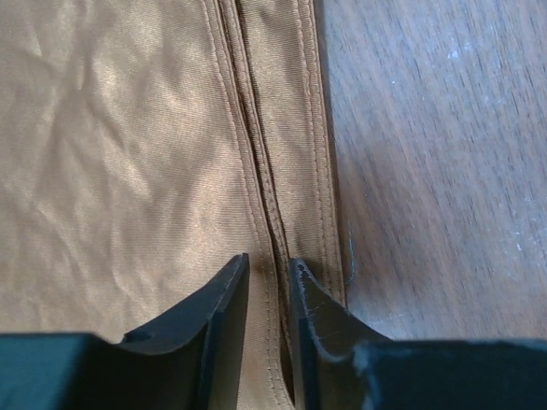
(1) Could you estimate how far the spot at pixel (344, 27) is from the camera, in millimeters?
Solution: 126 mm
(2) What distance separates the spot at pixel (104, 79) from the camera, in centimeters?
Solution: 15.7 cm
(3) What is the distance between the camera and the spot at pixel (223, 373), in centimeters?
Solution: 9.6 cm
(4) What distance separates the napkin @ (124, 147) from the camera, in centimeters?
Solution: 16.1 cm
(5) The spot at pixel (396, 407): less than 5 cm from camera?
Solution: yes
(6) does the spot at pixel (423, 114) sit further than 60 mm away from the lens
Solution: yes
